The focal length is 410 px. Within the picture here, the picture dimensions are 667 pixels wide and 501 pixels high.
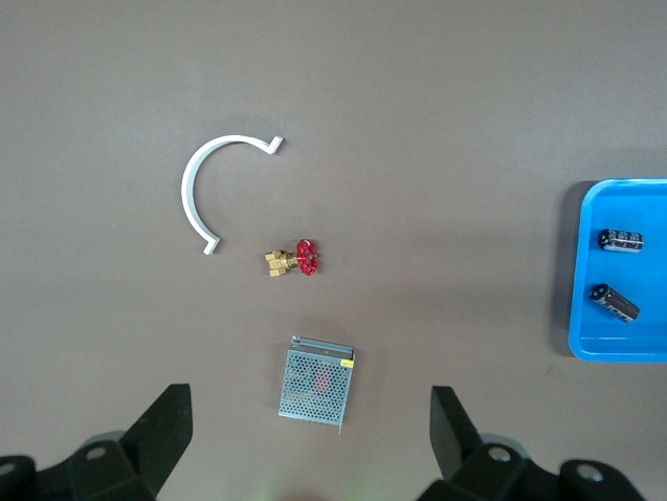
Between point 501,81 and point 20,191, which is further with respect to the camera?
point 20,191

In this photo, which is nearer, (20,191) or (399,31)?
(399,31)

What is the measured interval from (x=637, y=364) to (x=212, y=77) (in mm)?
766

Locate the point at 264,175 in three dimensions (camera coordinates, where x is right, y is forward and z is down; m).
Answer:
(-0.101, 0.593, -0.109)

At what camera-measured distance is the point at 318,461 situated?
0.67 m

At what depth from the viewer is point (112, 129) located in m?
0.59

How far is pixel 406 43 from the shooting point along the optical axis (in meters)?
0.55

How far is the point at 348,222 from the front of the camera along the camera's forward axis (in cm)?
59.9

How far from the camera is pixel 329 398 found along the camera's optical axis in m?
0.61

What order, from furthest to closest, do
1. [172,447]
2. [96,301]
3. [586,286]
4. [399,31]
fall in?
[96,301], [586,286], [399,31], [172,447]

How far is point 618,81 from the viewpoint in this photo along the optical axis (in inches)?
21.59

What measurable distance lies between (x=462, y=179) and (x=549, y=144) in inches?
5.08

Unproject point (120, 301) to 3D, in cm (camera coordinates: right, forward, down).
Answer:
(-33.5, 63.6, 8.0)

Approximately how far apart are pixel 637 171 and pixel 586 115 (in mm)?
109

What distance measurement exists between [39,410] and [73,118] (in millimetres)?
480

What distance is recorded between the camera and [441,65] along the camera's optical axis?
55.6cm

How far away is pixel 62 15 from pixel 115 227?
30.1 cm

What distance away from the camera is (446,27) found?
54.7 cm

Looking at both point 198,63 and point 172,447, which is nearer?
point 172,447

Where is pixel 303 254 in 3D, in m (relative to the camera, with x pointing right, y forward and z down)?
(-0.042, 0.563, 0.005)

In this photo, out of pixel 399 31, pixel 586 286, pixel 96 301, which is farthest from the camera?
pixel 96 301

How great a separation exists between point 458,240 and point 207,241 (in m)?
0.37

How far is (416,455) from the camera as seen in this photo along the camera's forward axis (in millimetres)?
658
